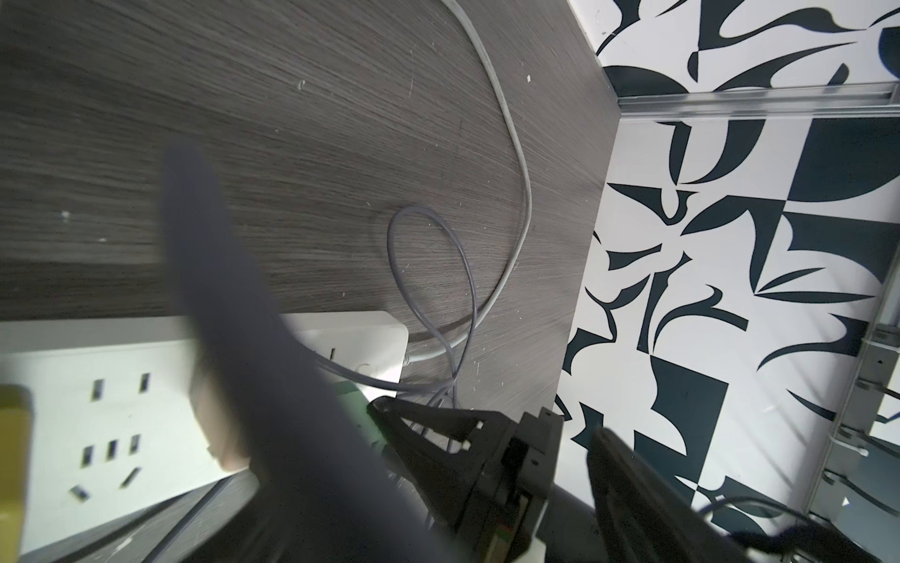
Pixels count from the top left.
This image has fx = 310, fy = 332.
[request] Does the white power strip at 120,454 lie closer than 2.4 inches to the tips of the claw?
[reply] no
